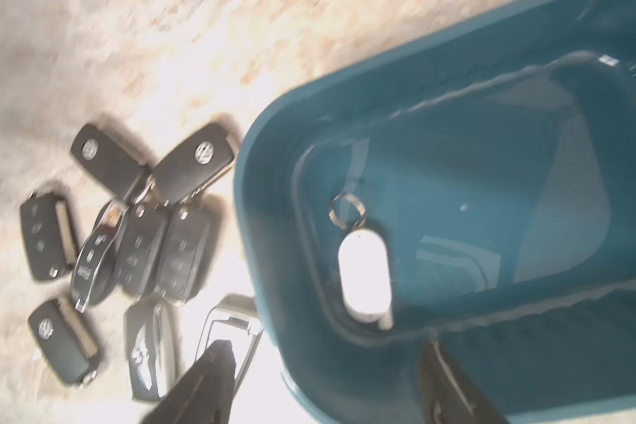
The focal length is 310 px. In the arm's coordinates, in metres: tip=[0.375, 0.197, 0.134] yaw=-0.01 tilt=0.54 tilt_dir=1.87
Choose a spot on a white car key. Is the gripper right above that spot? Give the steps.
White car key: pixel (363, 266)
Where the gripper would land: (355, 266)
Error right in the picture ~ 0.005 m
Error up in the picture ~ 0.001 m
Picture right, in the arm's axes = (cos(yaw), sin(yaw)) = (cos(-0.01), sin(-0.01)) = (1.000, -0.010)
Picture up, in the arm's axes = (-sin(yaw), cos(yaw)) = (0.010, 1.000)
Move = error right * picture right + error up * picture up = 0.005 * (1.000, -0.010) + 0.001 * (0.010, 1.000) = (0.005, 0.001) m
Goal = tip + move = (0.375, 0.197) + (0.005, 0.001) = (0.380, 0.198) m
Distance to move = sqrt(0.005**2 + 0.001**2) = 0.005 m
Lined up (within 0.02 m)? 0.005 < 0.02, so yes
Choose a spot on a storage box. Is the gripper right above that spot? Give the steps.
Storage box: pixel (490, 63)
Where the gripper would land: (355, 266)
Error right in the picture ~ 0.080 m
Error up in the picture ~ 0.117 m
Picture right, in the arm's axes = (cos(yaw), sin(yaw)) = (cos(-0.01), sin(-0.01)) = (1.000, -0.010)
Picture up, in the arm's axes = (-sin(yaw), cos(yaw)) = (0.010, 1.000)
Move = error right * picture right + error up * picture up = 0.080 * (1.000, -0.010) + 0.117 * (0.010, 1.000) = (0.081, 0.116) m
Goal = tip + move = (0.375, 0.197) + (0.081, 0.116) = (0.456, 0.313) m
Distance to move = sqrt(0.081**2 + 0.116**2) = 0.141 m
Lined up (within 0.02 m)? 0.141 >= 0.02, so no
